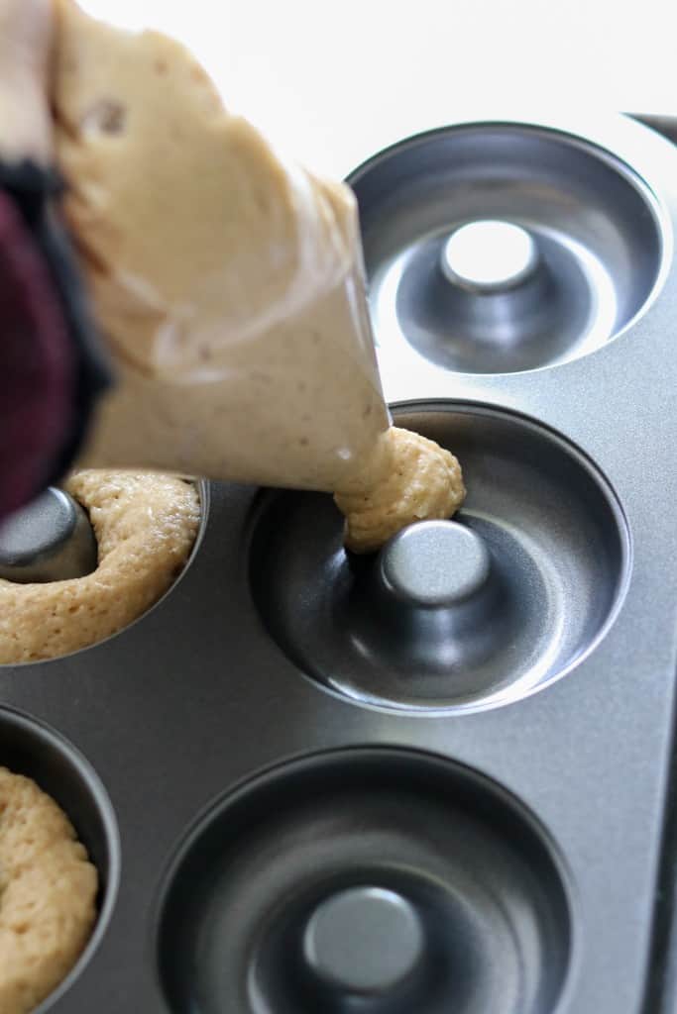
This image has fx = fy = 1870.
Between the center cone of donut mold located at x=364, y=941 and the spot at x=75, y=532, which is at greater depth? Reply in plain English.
The more distant is the spot at x=75, y=532.
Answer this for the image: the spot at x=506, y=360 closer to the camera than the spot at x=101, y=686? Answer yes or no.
No
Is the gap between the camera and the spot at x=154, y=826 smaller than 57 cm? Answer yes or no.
Yes
